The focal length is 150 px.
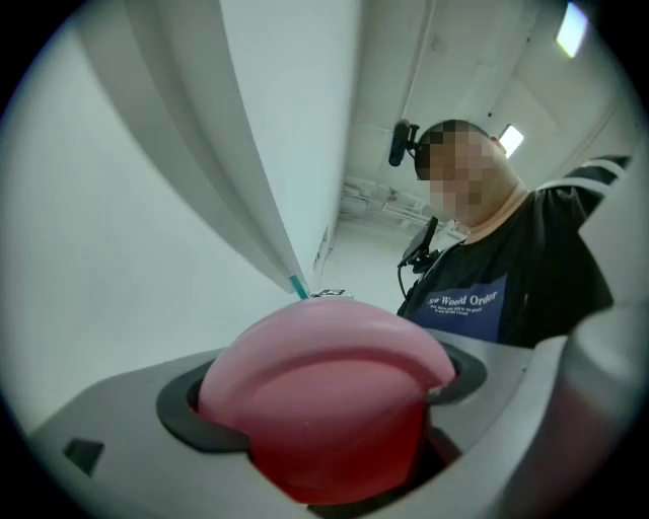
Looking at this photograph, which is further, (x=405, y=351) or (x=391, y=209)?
(x=391, y=209)

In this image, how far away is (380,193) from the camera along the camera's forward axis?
217.9cm

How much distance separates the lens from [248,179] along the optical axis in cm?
40.3

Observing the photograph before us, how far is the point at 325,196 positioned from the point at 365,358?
4.152 feet

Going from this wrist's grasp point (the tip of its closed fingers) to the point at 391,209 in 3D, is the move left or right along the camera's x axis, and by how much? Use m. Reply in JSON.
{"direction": "right", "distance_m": 1.124}

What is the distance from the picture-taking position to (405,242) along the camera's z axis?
111.30 inches

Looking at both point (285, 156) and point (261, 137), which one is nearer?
point (261, 137)

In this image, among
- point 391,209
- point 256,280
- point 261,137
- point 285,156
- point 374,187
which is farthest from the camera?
point 391,209

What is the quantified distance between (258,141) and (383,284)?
2597mm

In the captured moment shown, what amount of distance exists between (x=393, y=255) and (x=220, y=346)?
279.6cm

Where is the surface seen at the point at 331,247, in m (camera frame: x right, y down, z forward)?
(0.083, -0.189, 2.719)

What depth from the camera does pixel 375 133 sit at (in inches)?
55.03

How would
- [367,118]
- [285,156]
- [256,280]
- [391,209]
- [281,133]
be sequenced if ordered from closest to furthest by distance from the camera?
[281,133] → [285,156] → [256,280] → [367,118] → [391,209]

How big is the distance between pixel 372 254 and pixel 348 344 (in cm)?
276.2

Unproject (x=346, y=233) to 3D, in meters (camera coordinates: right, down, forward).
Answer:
(0.372, -0.465, 2.833)

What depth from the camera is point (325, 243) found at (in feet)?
6.90

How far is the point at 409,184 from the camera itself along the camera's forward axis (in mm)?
2037

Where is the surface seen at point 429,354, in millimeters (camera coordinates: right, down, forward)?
(56, 52, 66)

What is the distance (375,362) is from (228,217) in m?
0.60

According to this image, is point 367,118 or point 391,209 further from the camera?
point 391,209

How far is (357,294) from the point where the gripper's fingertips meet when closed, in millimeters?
2423

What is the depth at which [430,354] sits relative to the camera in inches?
2.60

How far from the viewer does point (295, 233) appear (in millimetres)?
771

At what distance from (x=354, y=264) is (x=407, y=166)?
1.72 meters

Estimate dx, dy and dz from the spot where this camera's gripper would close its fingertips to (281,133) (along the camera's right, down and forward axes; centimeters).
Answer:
(-13.5, -40.6, 24.2)

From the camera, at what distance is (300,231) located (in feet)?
2.79

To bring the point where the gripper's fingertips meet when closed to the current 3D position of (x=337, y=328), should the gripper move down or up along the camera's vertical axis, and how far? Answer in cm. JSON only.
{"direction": "up", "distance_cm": 2.0}
